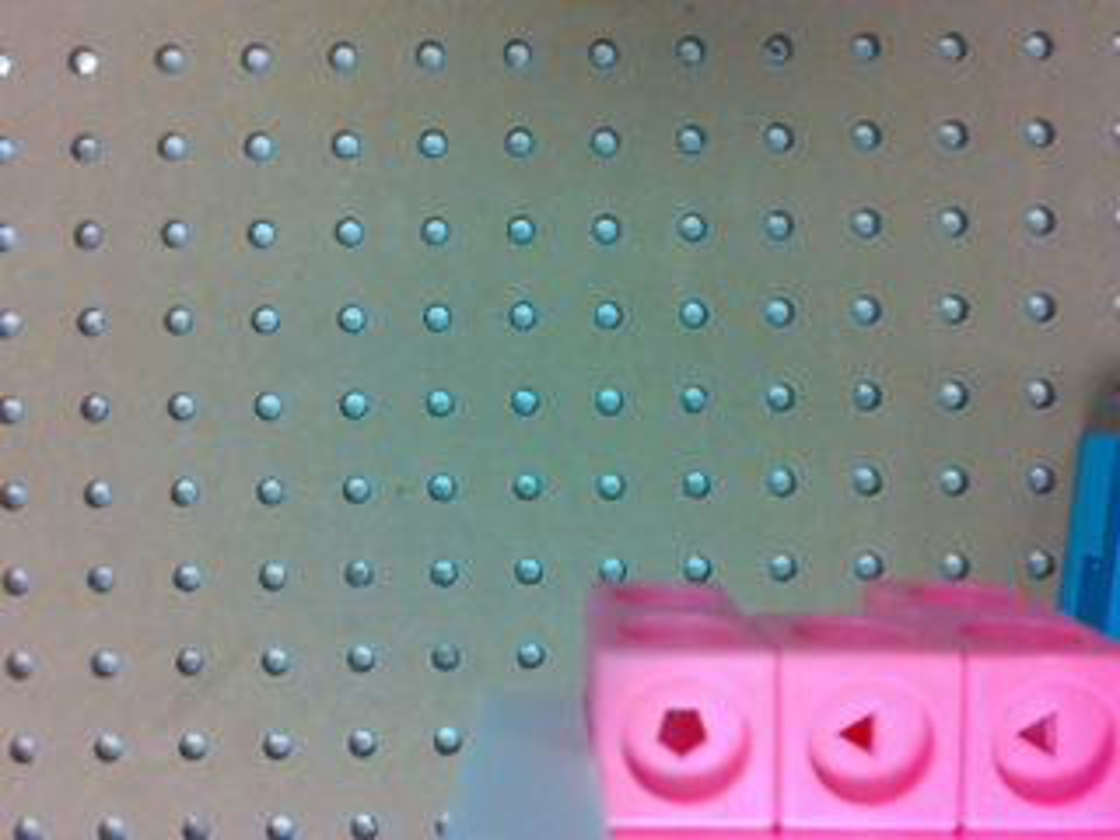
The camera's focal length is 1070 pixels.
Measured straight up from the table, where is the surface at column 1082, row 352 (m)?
0.000
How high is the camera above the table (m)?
0.317
